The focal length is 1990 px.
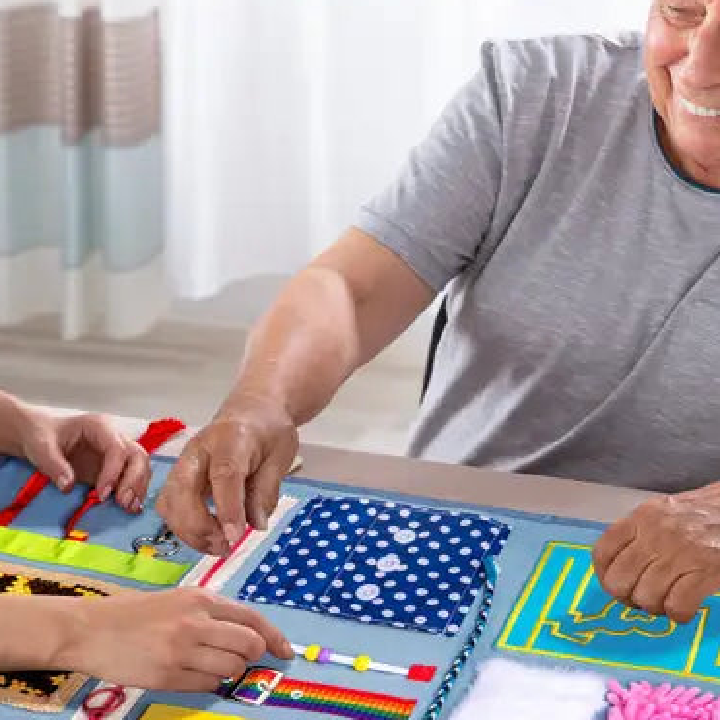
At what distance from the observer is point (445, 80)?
333 cm

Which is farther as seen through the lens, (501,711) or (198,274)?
(198,274)

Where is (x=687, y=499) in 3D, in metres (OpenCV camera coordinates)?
(0.25, 0.11, 1.53)

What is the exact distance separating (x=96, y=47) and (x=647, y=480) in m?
1.81

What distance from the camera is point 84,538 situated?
1.58m

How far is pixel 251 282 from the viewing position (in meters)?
3.63

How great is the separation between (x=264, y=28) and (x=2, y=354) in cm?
77

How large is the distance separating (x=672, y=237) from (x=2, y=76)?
184cm

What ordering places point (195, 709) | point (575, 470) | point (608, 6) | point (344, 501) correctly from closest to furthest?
point (195, 709) → point (344, 501) → point (575, 470) → point (608, 6)

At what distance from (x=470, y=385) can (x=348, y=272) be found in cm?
17

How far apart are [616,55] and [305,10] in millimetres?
1434

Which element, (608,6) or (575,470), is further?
(608,6)

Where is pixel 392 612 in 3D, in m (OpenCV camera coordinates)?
(0.02, 0.18, 1.45)

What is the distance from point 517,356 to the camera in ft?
6.44

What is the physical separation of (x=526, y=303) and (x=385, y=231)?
0.51 feet

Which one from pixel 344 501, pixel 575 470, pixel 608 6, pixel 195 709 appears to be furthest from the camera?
pixel 608 6

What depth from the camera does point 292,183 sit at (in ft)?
11.4

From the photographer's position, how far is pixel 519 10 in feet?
10.7

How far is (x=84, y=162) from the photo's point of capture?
349cm

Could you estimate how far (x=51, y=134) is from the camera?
3.51 meters

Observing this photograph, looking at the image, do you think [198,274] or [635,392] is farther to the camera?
[198,274]

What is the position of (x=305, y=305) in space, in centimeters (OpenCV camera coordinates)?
(-5, -5, 190)

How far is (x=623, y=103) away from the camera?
6.36ft
